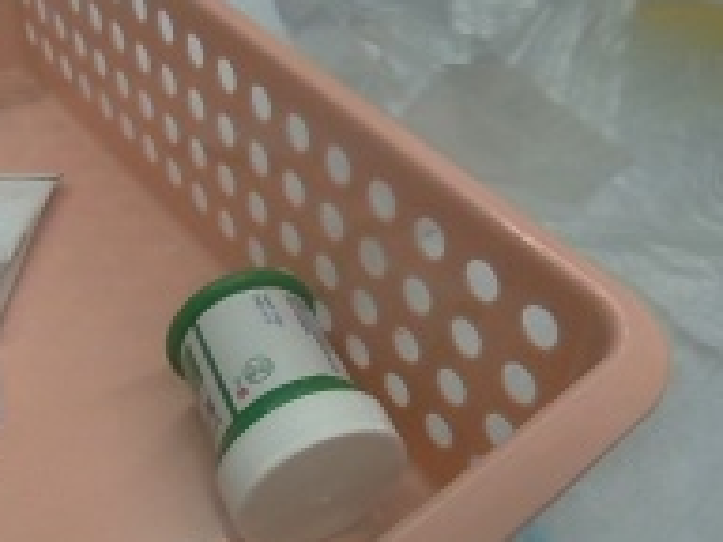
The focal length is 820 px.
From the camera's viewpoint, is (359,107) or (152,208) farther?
(152,208)

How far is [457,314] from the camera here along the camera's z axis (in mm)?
168

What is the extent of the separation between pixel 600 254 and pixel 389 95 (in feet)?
0.355

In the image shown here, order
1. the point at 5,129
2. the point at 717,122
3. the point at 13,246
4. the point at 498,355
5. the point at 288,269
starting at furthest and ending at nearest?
the point at 717,122 > the point at 5,129 > the point at 13,246 > the point at 288,269 > the point at 498,355

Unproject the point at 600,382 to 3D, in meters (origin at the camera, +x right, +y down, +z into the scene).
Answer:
(0.036, 0.017, 0.123)

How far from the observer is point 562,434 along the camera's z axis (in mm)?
116

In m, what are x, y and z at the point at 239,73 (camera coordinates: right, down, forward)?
(-0.030, -0.048, 0.201)

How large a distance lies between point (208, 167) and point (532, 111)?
0.150 meters

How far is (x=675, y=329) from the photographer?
24.7cm

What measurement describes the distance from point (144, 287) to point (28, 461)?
6.5 centimetres

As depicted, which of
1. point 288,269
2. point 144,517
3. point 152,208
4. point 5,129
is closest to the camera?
point 144,517

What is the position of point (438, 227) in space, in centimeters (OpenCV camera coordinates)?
(1.5, -0.8, 16.4)

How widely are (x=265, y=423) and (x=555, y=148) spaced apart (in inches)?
7.47

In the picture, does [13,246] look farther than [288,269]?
Yes

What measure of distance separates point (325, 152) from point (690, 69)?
9.55 inches

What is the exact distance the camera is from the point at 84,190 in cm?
27.4

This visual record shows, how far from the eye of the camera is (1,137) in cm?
29.2

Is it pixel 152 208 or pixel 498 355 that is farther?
pixel 152 208

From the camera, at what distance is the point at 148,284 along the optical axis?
24.4 cm

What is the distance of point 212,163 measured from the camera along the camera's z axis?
0.229 metres

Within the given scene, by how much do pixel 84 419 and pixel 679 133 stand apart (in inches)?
9.75

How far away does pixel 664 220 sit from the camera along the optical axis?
286 millimetres

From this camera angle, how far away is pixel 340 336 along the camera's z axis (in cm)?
20.8
